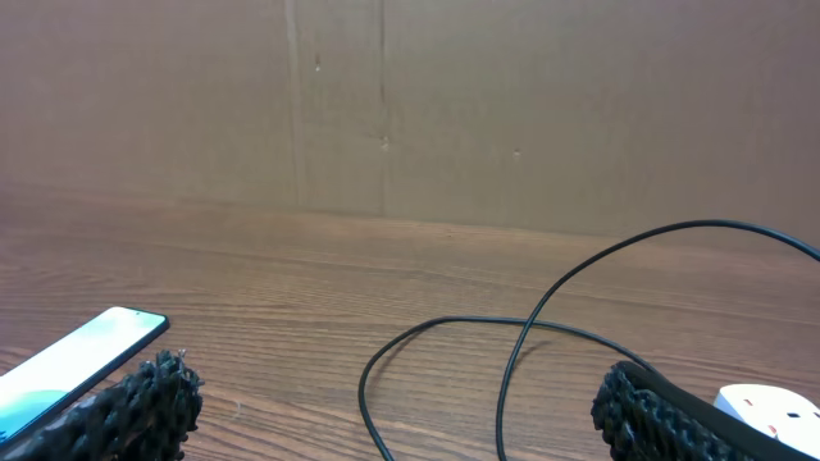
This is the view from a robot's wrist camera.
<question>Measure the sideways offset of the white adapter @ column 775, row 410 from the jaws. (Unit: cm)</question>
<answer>Right: 26.0cm</answer>
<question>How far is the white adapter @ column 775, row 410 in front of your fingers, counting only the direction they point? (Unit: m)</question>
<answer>Around 0.142m</answer>
